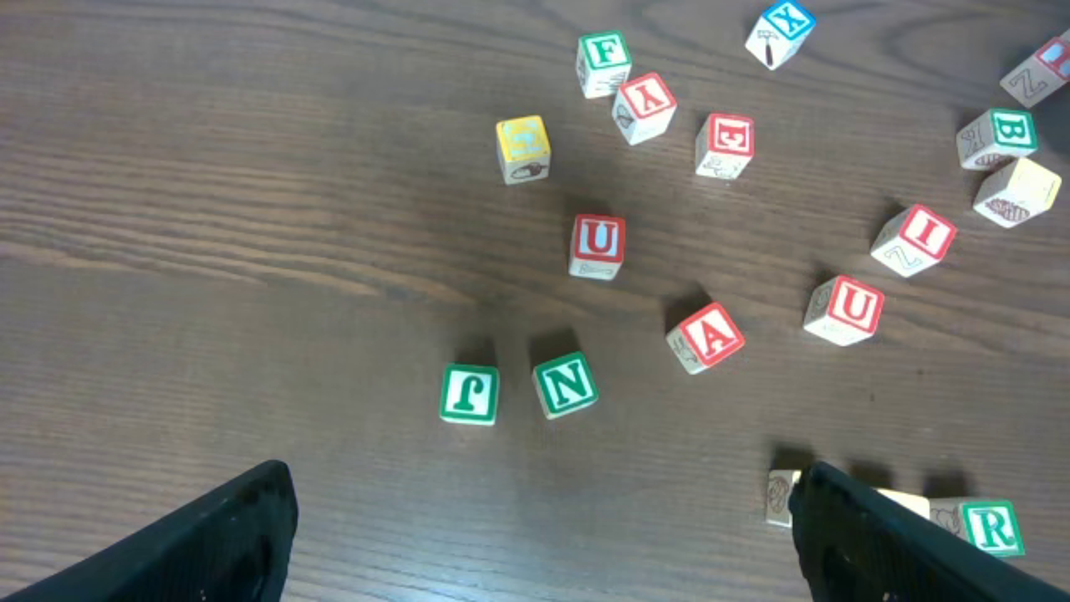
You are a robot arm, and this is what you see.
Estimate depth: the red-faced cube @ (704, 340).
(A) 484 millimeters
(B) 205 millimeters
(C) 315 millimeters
(C) 315 millimeters
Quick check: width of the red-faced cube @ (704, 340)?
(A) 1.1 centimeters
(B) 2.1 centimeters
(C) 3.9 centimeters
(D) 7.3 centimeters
(C) 3.9 centimeters
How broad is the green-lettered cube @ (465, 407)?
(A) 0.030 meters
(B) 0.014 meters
(A) 0.030 meters
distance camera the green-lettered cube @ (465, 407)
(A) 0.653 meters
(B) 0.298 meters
(B) 0.298 meters
